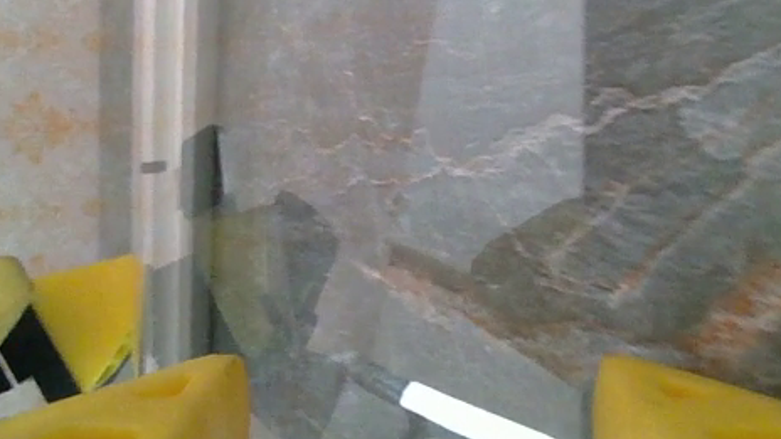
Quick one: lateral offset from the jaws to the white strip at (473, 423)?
Estimate: 0.01 meters right.
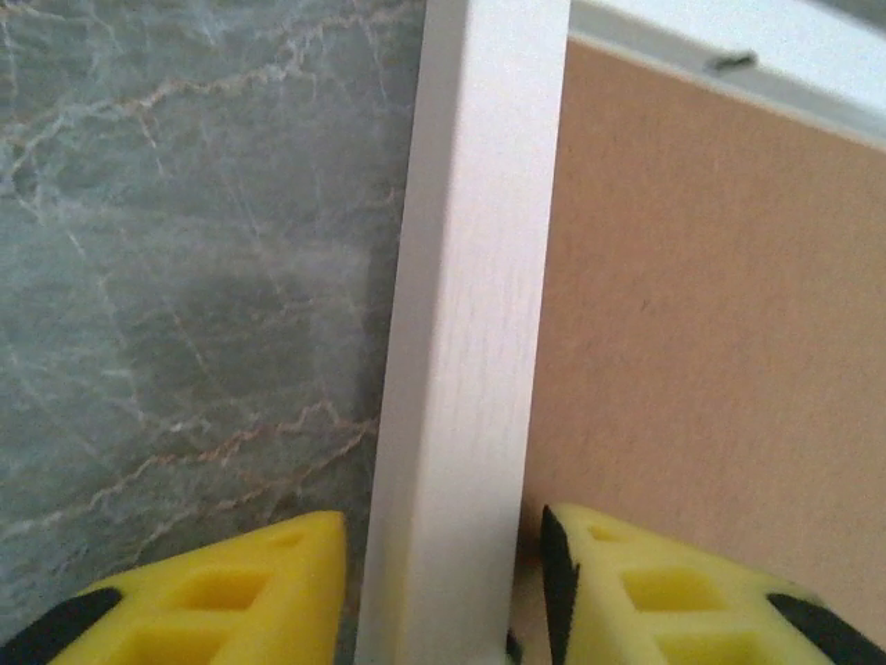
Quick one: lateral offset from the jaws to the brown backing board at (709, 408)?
Estimate: 0.06 meters right.
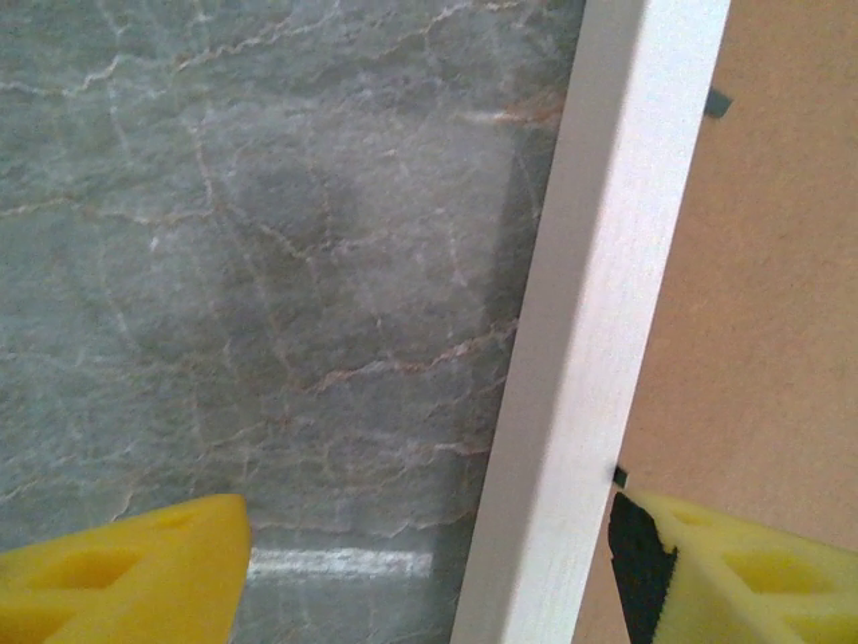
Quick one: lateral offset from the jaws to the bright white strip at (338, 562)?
Estimate: 0.02 meters left.
